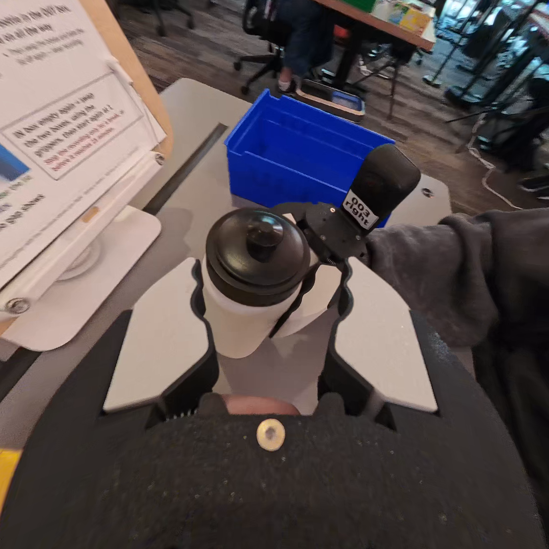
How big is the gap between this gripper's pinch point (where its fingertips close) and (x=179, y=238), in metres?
0.279

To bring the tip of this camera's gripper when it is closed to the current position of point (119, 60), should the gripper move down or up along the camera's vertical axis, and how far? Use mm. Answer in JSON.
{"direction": "up", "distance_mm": 210}

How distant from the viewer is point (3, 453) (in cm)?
15.6

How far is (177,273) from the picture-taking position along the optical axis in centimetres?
10.7

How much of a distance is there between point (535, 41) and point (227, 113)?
3.520 meters

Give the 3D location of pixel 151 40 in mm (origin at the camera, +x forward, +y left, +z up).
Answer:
(1976, 1058, 2008)

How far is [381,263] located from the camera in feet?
0.998

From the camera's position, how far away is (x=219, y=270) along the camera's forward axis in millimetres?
128

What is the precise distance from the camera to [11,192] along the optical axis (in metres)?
0.169

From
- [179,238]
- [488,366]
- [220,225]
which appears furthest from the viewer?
[488,366]

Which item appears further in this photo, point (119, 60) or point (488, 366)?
point (488, 366)

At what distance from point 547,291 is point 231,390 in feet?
1.589

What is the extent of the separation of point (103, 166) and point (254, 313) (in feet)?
0.704

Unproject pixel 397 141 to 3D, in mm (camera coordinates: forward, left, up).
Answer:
(2065, -1101, 1193)

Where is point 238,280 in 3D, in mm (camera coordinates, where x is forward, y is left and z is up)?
(126, 20, -4)

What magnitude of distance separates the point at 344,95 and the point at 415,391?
1810 mm

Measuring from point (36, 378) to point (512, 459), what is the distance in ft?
1.232

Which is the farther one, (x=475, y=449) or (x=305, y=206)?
(x=305, y=206)

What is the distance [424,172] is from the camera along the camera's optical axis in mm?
1928

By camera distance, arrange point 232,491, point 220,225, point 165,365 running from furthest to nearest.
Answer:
point 220,225
point 165,365
point 232,491

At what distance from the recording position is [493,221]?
1.298 ft

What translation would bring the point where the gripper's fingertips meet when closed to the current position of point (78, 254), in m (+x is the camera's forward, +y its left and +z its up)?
(0.052, 0.165, 0.007)

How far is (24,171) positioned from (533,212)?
638 mm

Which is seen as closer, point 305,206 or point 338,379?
point 338,379

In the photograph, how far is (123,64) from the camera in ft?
0.783

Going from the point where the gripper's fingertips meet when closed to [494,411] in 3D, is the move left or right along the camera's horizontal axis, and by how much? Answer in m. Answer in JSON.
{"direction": "right", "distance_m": 0.056}

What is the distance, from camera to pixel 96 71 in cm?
21.6
